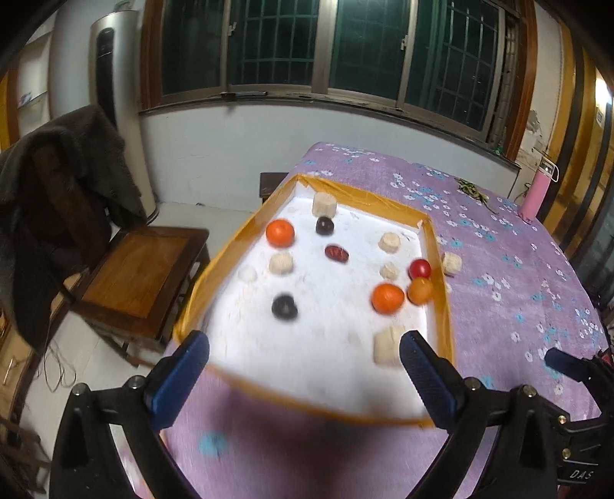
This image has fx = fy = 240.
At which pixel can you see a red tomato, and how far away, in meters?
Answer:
(419,269), 0.264 metres
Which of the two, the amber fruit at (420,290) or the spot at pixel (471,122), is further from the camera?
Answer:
The spot at pixel (471,122)
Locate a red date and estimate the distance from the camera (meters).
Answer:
(337,253), 0.277 metres
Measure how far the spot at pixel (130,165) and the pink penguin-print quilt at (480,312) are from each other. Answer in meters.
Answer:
No pink penguin-print quilt in this image
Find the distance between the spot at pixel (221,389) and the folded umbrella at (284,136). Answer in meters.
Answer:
No folded umbrella in view
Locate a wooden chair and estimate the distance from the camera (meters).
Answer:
(142,269), 0.597 metres
